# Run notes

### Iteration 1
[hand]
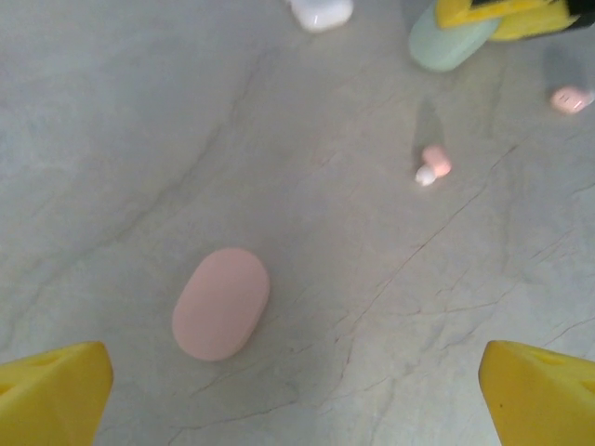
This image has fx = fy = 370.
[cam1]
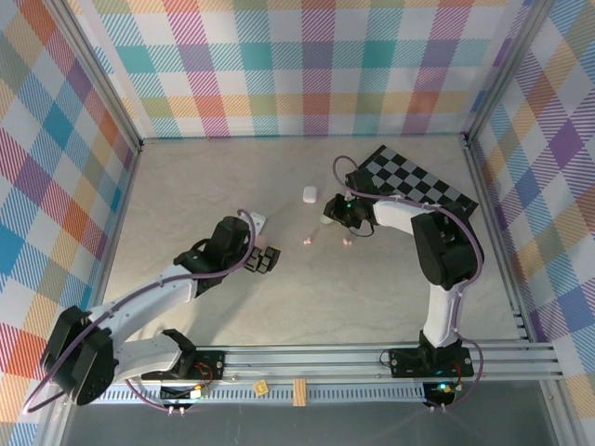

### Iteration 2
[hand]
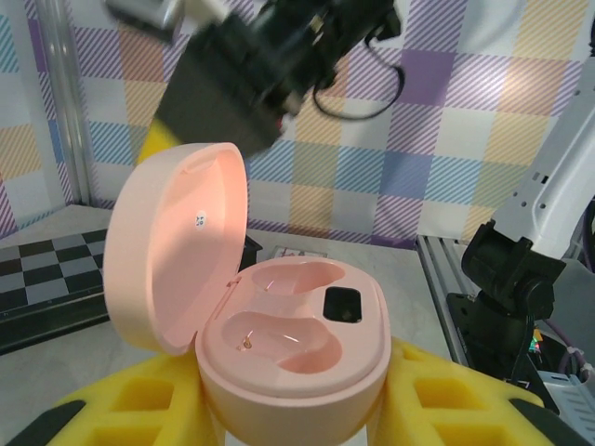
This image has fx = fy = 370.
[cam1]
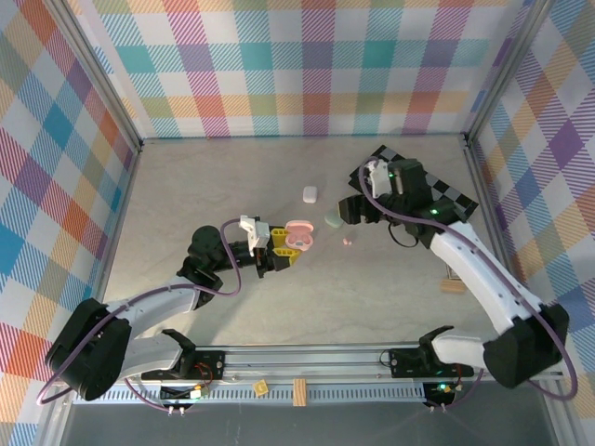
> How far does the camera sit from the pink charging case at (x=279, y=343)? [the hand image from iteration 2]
7.2 cm
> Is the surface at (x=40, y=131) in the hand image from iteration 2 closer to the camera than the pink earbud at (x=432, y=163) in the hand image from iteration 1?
no
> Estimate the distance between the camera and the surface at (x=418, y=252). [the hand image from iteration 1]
21.7 cm
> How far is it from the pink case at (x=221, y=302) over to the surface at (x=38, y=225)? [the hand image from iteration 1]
13.8 cm
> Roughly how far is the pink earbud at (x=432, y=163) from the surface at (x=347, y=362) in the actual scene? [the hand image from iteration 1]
12.9 cm
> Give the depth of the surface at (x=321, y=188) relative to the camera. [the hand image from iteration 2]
74.1 cm
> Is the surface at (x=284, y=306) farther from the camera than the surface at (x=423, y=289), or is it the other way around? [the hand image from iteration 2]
the surface at (x=423, y=289)
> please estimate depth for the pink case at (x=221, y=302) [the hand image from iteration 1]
18.5 cm
